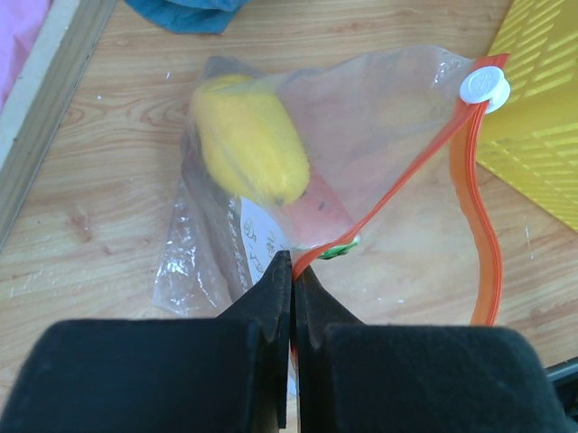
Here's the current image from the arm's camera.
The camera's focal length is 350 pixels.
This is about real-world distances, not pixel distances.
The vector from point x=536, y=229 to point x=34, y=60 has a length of fifty-four centimetres.
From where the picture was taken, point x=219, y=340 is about three centimetres away.
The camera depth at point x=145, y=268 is thirty-three centimetres.
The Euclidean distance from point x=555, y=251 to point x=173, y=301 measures forty-six centimetres.
